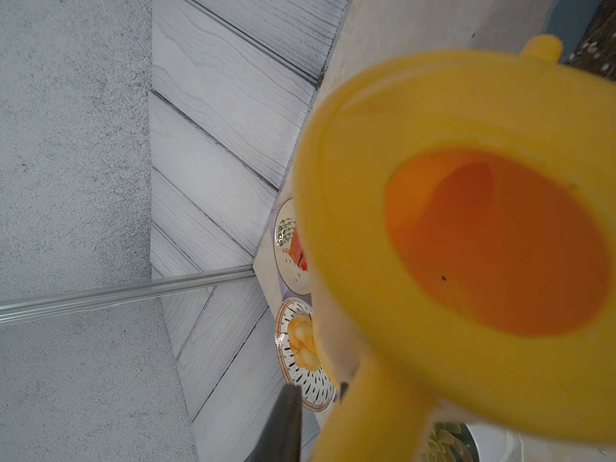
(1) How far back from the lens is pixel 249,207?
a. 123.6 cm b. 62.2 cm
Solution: b. 62.2 cm
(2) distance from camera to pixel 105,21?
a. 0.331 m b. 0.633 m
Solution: a. 0.331 m
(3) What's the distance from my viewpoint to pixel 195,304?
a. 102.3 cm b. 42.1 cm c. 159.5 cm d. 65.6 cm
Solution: d. 65.6 cm
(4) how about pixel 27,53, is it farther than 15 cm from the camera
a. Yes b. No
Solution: a. Yes
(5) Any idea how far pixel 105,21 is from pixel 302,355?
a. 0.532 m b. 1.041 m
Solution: a. 0.532 m
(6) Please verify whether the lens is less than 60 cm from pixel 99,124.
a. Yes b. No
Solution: a. Yes
